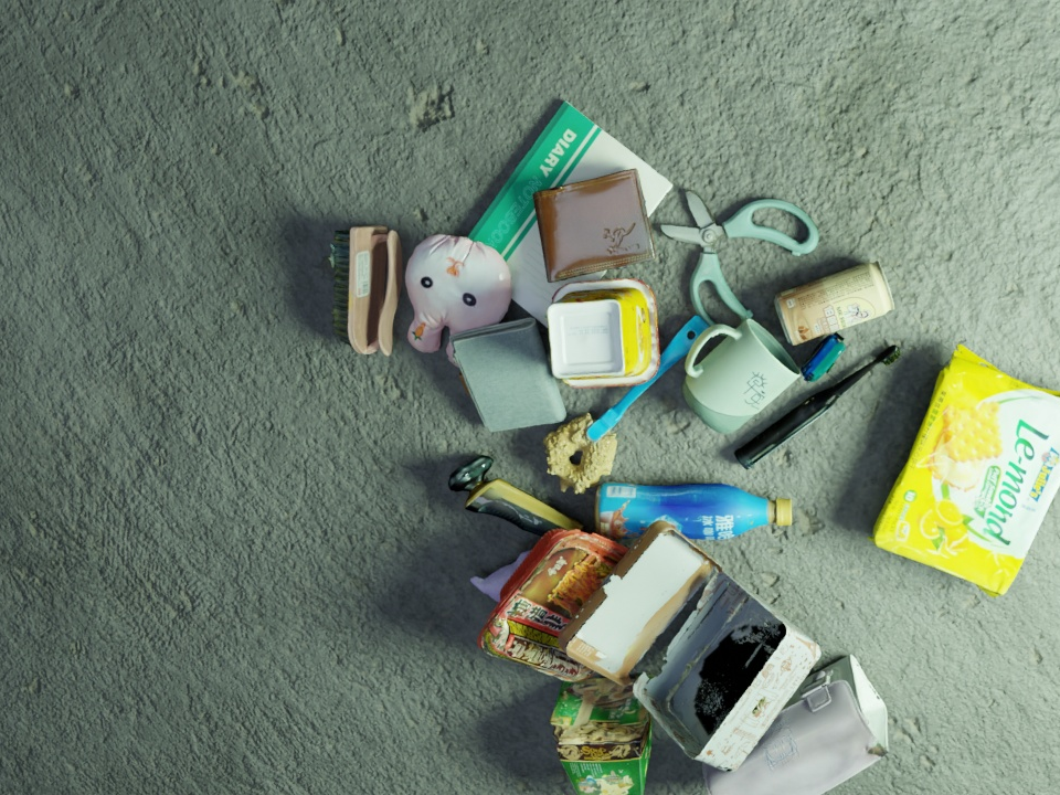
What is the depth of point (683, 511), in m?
1.109
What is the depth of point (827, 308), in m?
1.046
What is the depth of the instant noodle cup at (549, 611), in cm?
115.1
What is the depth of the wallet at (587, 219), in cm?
108.9
